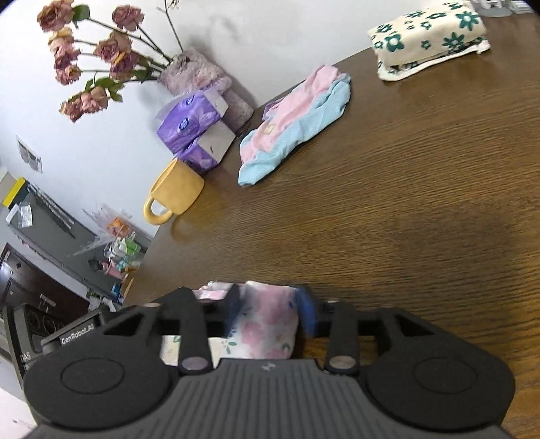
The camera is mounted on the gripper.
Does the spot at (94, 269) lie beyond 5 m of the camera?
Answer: No
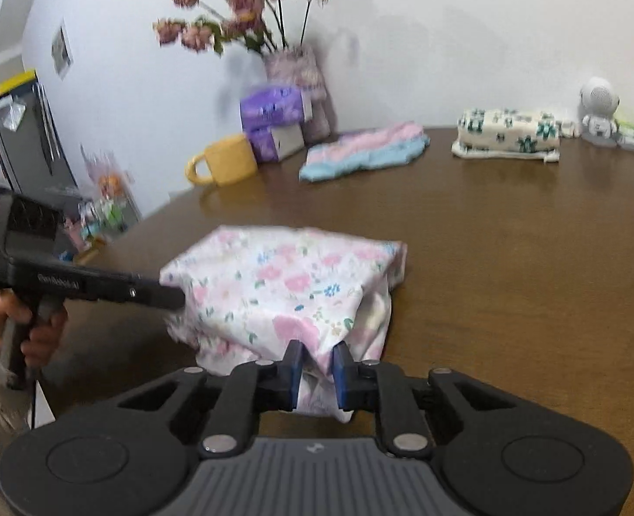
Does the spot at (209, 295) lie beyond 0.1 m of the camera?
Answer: Yes
